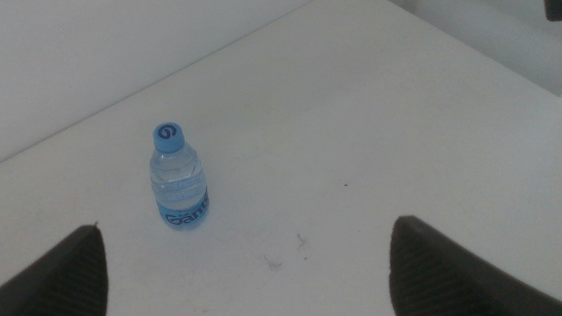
Is the bottle at (175, 166) on the left or right of the gripper as seen in the photo? It's left for the bottle at (175, 166).
how far do I still have to push forward to be even with the bottle at (175, 166)
No need to be exact. 366 millimeters forward.
